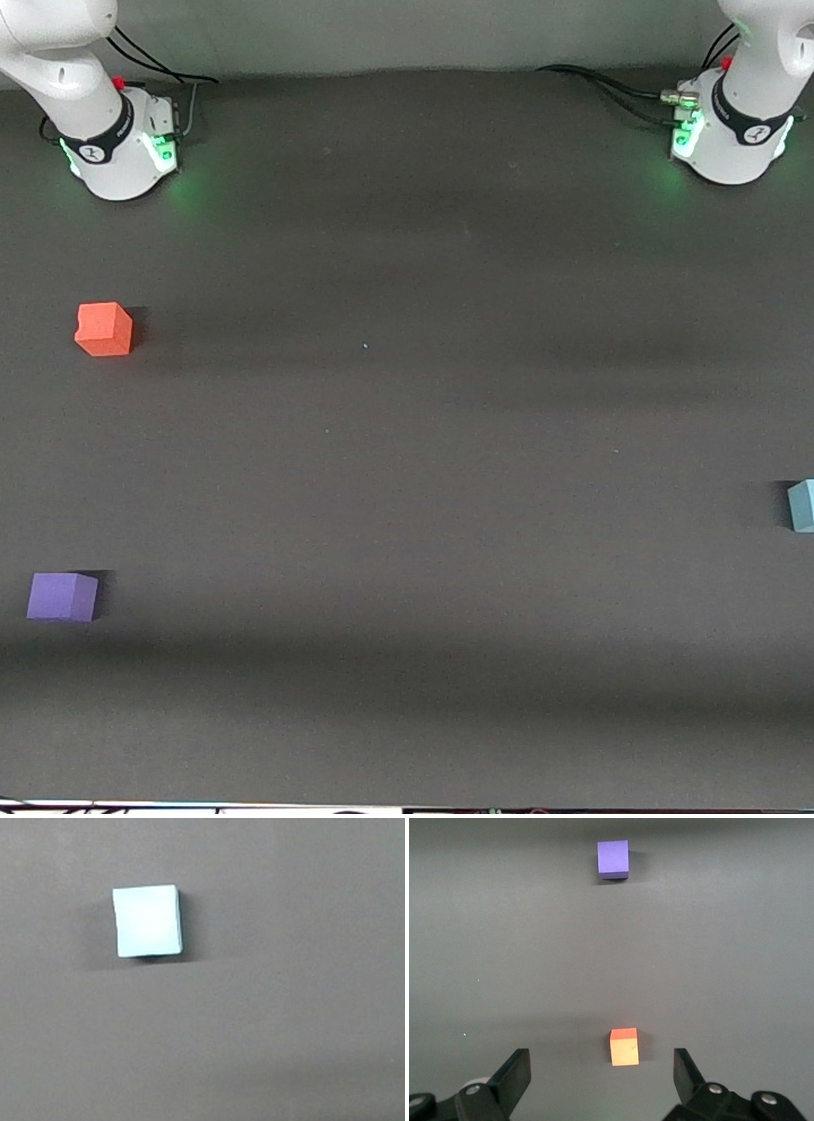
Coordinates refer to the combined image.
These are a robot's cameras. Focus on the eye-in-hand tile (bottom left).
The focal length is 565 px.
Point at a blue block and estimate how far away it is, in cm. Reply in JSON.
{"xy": [147, 921], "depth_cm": 51.8}
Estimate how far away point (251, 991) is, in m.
0.58
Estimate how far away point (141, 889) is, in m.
0.52
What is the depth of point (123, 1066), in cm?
60.2
